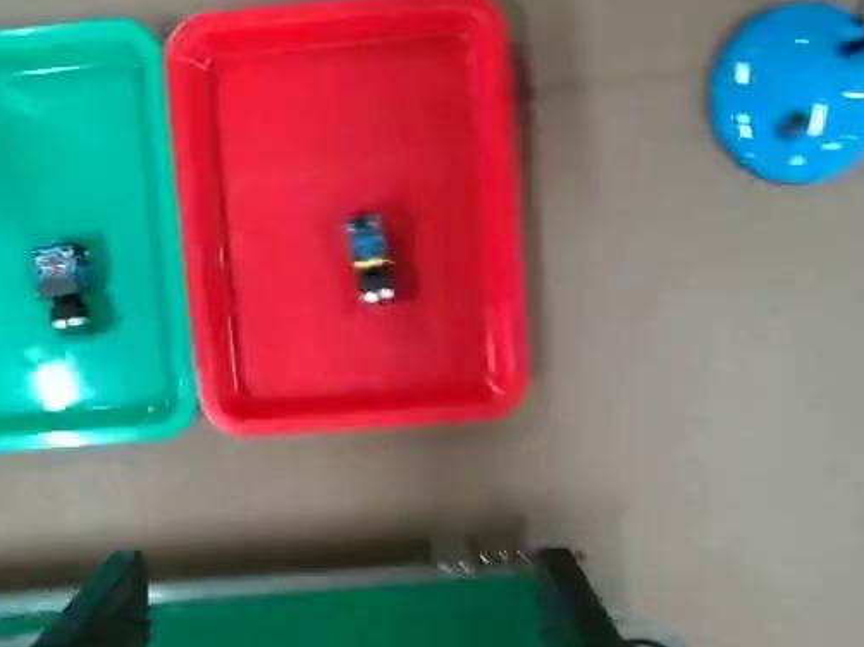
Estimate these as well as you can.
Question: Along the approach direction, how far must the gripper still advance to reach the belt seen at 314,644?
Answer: 32.7cm.

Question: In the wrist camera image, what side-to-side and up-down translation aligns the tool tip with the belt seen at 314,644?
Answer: 4.6cm left, 23.4cm down.

